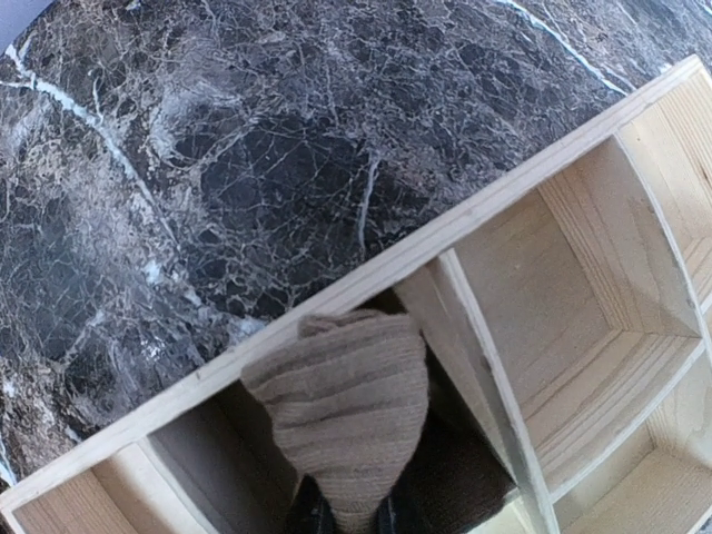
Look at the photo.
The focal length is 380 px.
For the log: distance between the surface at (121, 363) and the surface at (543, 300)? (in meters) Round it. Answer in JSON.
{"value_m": 0.17}

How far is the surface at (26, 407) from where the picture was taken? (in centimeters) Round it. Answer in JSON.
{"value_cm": 13}

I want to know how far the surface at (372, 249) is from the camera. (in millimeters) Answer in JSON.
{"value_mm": 136}

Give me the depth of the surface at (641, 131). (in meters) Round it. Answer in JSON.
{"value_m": 0.14}

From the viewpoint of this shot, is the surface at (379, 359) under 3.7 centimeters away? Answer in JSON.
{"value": false}

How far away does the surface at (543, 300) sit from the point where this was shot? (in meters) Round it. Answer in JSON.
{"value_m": 0.13}

